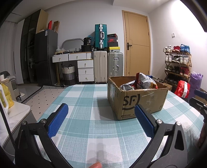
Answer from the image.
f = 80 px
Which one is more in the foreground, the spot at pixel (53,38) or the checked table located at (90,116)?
Looks like the checked table located at (90,116).
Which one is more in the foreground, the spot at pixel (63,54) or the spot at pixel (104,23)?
Looks like the spot at pixel (63,54).
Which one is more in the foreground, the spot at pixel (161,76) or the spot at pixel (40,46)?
Looks like the spot at pixel (40,46).
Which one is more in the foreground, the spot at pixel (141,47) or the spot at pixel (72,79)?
Looks like the spot at pixel (72,79).
